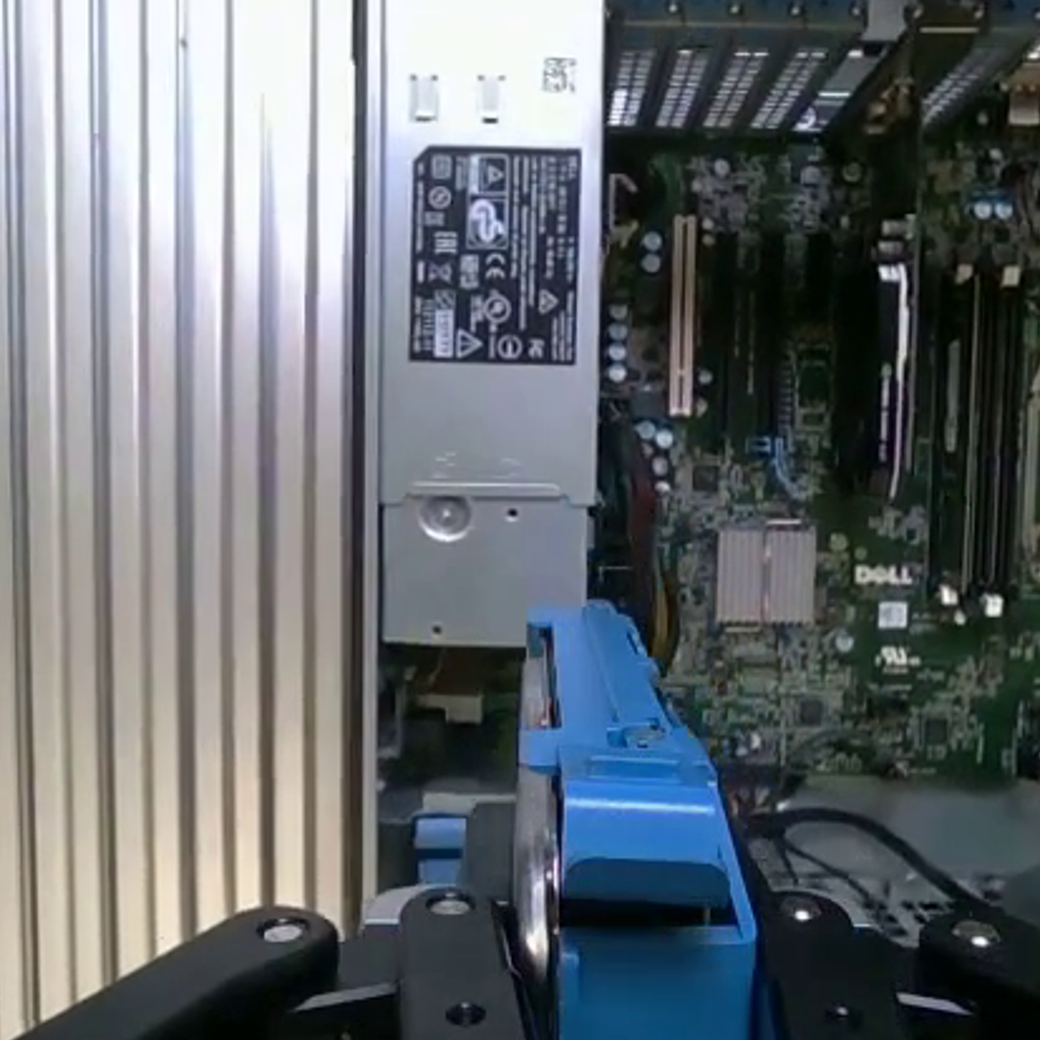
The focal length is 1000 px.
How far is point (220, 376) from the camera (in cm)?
46.3
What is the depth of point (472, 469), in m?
0.30
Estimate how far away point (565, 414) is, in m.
0.30
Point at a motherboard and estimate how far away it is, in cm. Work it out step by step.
Pixel: (960, 459)
Opposite edges: (956, 774), (972, 114)
Apparent size = √((972 - 956)² + (774 - 114)²) = 660 px
Physical size ≈ 29.2 cm
Distance from the camera = focal length · physical size / apparent size = 1000 · 29.2 / 660 = 44.2 cm
